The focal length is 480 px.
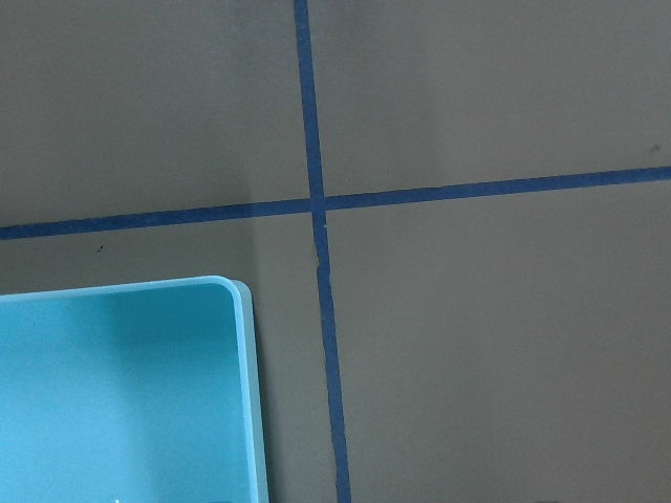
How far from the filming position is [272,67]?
0.35 meters

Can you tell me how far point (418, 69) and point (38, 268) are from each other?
31.3cm

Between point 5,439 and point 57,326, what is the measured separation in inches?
3.55

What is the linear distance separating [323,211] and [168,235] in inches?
4.50

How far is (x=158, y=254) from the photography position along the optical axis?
35.3 cm

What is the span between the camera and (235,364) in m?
0.35

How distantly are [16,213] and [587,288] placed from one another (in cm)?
42.4

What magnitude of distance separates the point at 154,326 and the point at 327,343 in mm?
126

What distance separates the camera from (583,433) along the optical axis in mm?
366

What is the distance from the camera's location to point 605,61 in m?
0.36

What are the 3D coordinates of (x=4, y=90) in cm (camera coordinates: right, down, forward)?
(-24.0, -11.5, 34.8)

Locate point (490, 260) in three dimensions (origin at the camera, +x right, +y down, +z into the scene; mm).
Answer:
(114, 8, 362)

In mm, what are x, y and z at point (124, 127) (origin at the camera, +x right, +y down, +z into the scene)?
(-154, -89, 352)

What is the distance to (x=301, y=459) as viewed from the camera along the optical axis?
1.176ft

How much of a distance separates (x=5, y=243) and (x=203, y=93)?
0.18 m

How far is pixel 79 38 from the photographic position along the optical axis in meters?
0.35

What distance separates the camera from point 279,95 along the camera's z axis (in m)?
0.35

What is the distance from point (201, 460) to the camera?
35.3 cm
